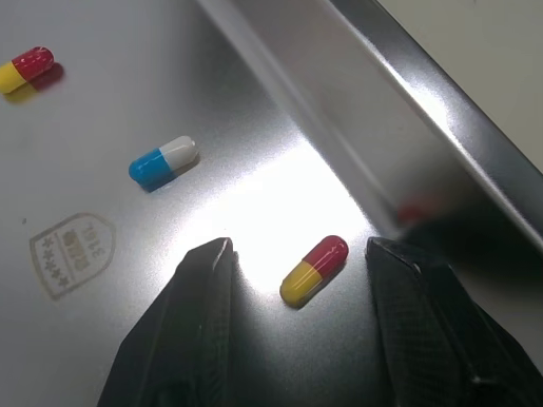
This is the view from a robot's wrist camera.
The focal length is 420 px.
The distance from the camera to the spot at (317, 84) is 5in.
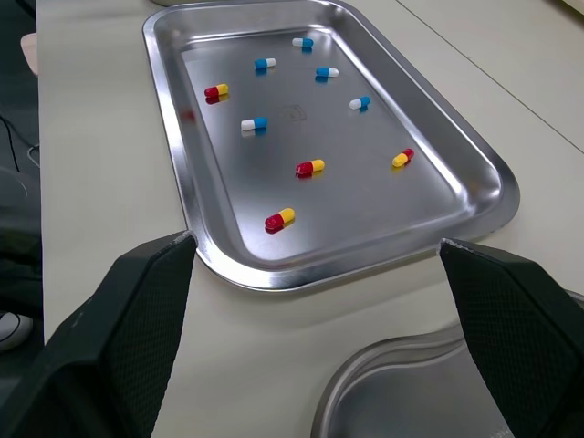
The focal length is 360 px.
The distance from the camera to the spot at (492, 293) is 3in.
